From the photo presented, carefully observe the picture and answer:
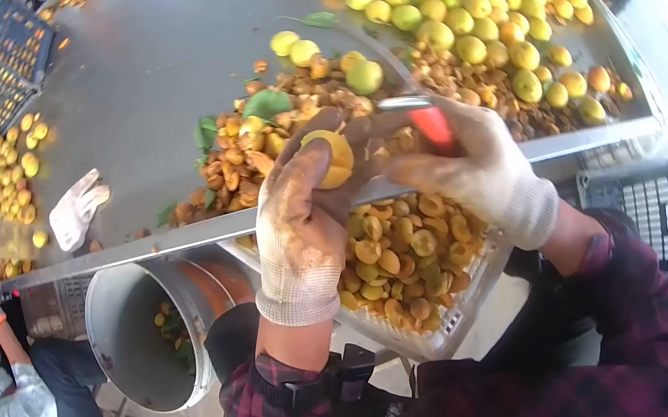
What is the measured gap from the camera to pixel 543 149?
315 mm

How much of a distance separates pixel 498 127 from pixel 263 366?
0.256 metres

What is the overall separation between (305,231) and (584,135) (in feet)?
1.312

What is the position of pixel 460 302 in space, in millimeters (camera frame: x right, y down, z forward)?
(249, 188, 541)

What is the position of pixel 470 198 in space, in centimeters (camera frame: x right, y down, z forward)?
(9.1, -0.7, 18.8)

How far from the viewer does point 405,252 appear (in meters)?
0.549

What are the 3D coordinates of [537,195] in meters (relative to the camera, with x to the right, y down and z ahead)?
(0.150, -0.010, 0.186)

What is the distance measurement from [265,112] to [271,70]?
11.0cm

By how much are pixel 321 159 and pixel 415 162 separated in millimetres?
64

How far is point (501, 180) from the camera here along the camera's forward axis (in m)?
0.182

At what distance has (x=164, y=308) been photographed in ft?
2.244

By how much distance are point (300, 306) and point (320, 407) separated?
11.5 centimetres

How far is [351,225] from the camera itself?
0.542m

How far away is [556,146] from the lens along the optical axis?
312 millimetres

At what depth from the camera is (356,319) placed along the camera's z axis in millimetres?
494

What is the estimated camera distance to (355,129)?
259 millimetres

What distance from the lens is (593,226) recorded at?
0.192 m
